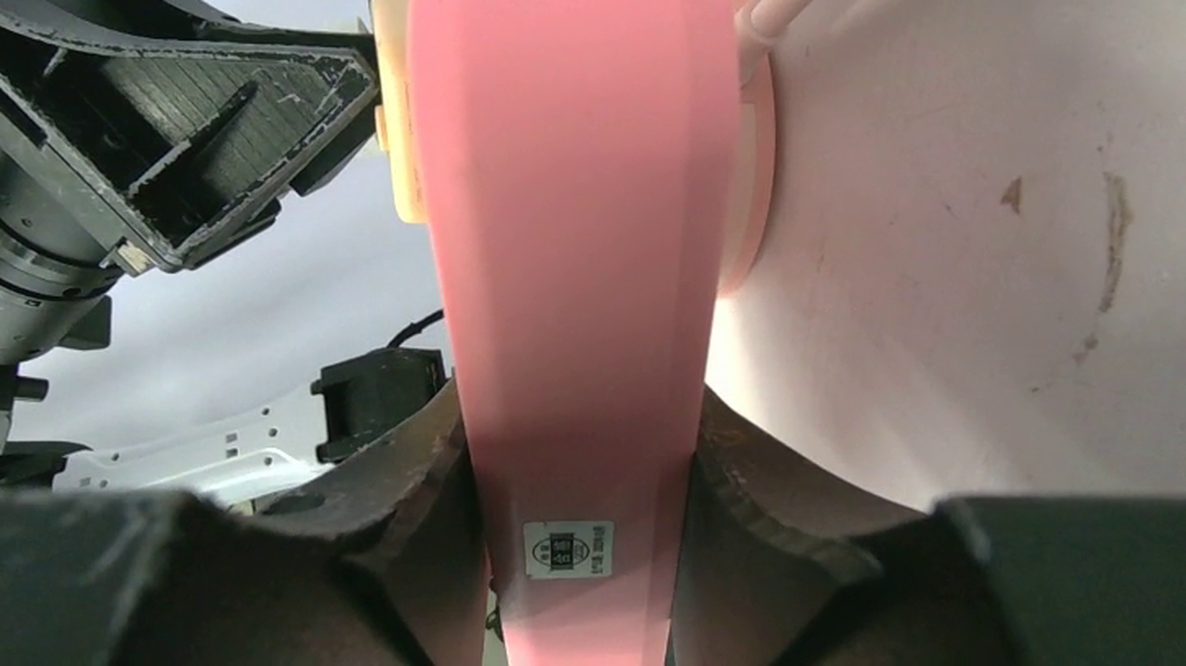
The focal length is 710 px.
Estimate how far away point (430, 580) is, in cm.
7.2
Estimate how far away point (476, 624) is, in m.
0.103
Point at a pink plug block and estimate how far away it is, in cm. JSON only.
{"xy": [574, 92], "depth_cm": 6.2}
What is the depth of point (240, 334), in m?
0.801
